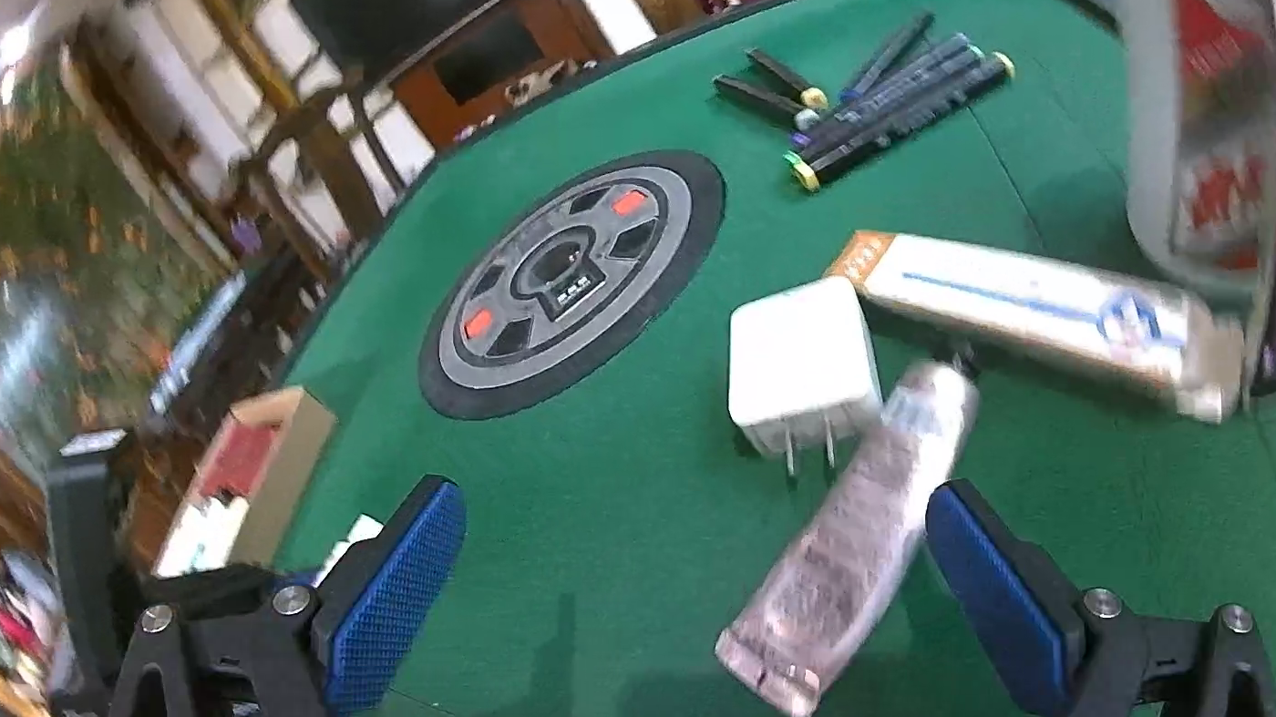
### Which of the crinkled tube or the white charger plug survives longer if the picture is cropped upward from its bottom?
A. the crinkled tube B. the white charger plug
B

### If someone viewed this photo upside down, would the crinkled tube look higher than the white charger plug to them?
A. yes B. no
A

